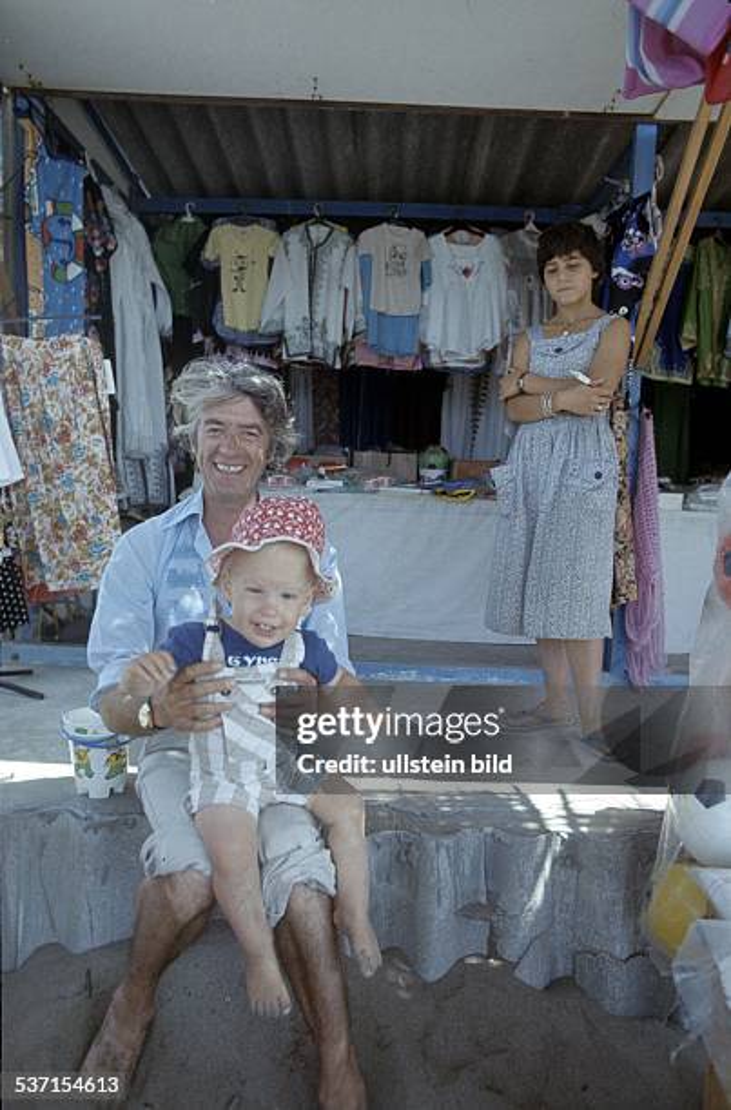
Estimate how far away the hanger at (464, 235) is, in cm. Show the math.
Edge pixels: (443, 231), (484, 237)
True size ≈ 25.6 cm
Size in the image = √((484 − 443)² + (237 − 231)²) = 41 px
Focal length ≈ 810 px
Distance = focal length × true size / size in the image = 810 × 25.6 / 41 = 505.8 cm
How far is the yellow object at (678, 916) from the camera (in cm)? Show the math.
Edge pixels: (697, 881), (648, 936)
True size ≈ 15.8 cm
Size in the image = √((697 − 648)² + (936 − 881)²) = 74 px
Distance = focal length × true size / size in the image = 810 × 15.8 / 74 = 172.9 cm
